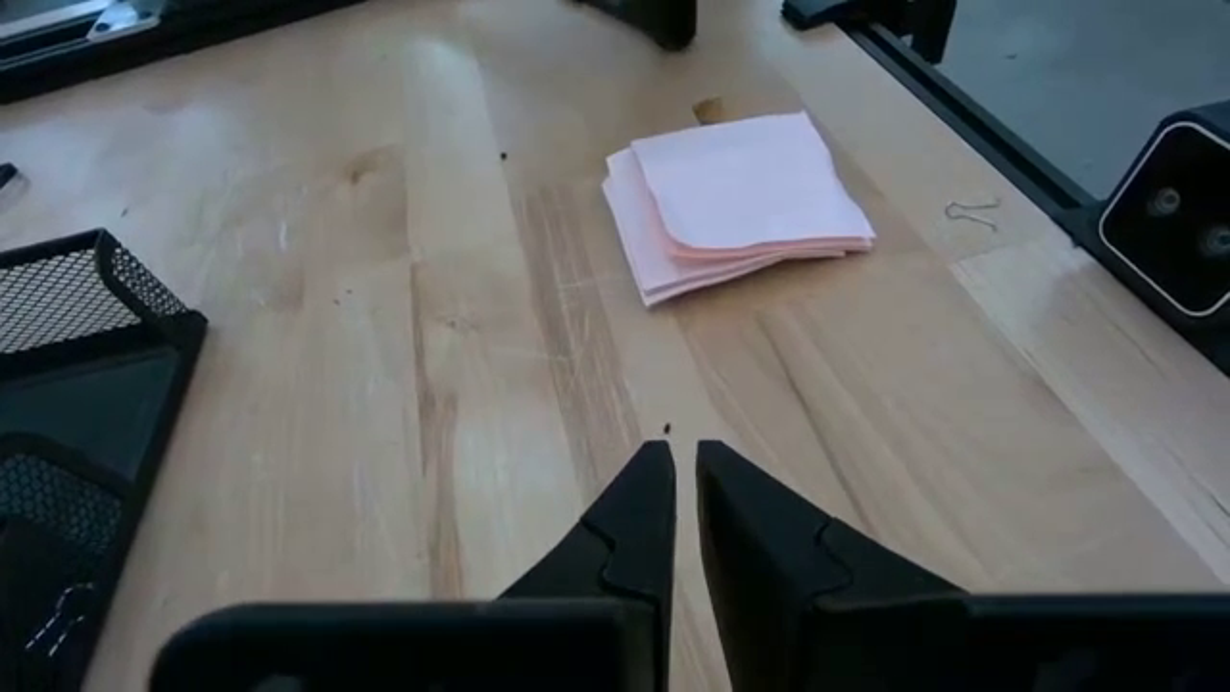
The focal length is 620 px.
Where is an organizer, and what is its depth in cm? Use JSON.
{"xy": [100, 333], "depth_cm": 24.8}
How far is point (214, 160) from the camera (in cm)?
33.9
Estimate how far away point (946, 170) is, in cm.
24.0
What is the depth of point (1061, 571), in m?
0.149
